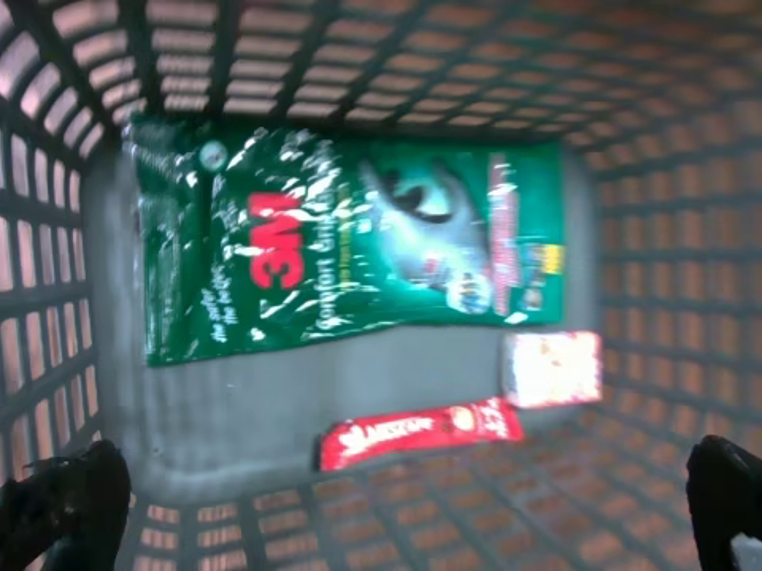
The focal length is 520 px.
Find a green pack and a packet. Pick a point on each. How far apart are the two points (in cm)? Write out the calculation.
Green pack: at (326, 237), depth ≈ 32.7 cm
Packet: at (459, 425), depth ≈ 36.4 cm
Difference in the image plane ≈ 15.6 cm
Depth difference = 36.4 - 32.7 = 3.7 cm
Total distance = √(difference in the image plane² + depth difference²) = √(15.6² + 3.7²) = 16.0 cm
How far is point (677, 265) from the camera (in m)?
0.364
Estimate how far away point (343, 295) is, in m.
0.335
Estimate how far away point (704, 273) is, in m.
0.347
